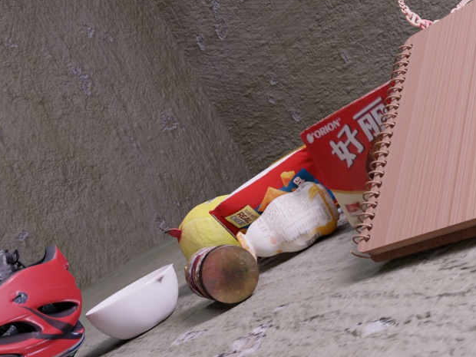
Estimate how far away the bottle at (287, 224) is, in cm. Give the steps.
Opposite edges: (244, 248), (332, 198)
Physical size ≈ 10.8 cm
Size in the image = √((332 - 244)² + (248 - 198)²) = 101 px
Focal length ≈ 700 px
Distance from the camera = focal length × physical size / size in the image = 700 × 10.8 / 101 = 74.9 cm
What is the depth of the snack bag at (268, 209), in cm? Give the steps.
Opposite edges: (212, 216), (312, 159)
Physical size ≈ 13.2 cm
Size in the image = √((312 - 212)² + (216 - 159)²) = 115 px
Distance from the camera = focal length × physical size / size in the image = 700 × 13.2 / 115 = 80.3 cm
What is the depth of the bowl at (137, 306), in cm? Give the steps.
Opposite edges: (93, 326), (177, 277)
Physical size ≈ 11.5 cm
Size in the image = √((177 - 93)² + (326 - 277)²) = 97 px
Distance from the camera = focal length × physical size / size in the image = 700 × 11.5 / 97 = 83.0 cm
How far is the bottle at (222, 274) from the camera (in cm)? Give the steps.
Opposite edges: (185, 274), (259, 274)
Physical size ≈ 7.5 cm
Size in the image = 259 - 185 = 74 px
Distance from the camera = focal length × physical size / size in the image = 700 × 7.5 / 74 = 70.9 cm
